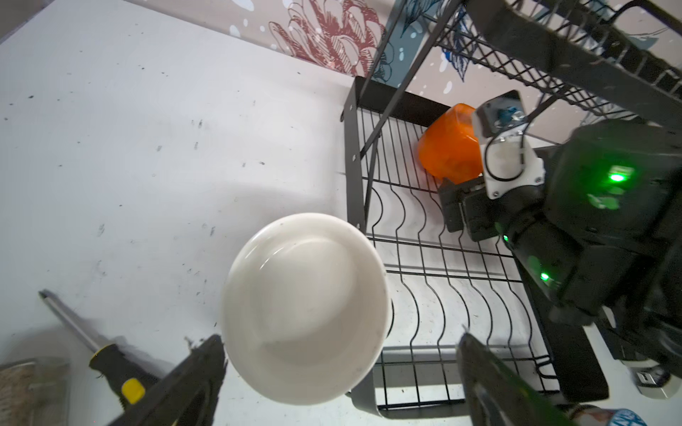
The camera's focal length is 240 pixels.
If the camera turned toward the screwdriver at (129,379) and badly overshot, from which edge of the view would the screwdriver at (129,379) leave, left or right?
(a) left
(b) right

(b)

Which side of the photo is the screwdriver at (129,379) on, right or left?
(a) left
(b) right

(a)

